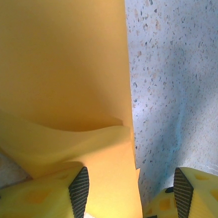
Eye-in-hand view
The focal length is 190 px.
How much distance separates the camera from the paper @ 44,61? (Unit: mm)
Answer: 75 millimetres.
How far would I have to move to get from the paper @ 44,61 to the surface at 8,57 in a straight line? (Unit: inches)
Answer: 0.5 inches.
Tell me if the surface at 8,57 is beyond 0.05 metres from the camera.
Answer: Yes.
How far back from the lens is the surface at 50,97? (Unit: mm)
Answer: 79 millimetres.
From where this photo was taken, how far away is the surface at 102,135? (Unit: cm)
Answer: 10.1 centimetres.
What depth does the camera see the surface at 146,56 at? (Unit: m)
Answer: 0.122 metres.
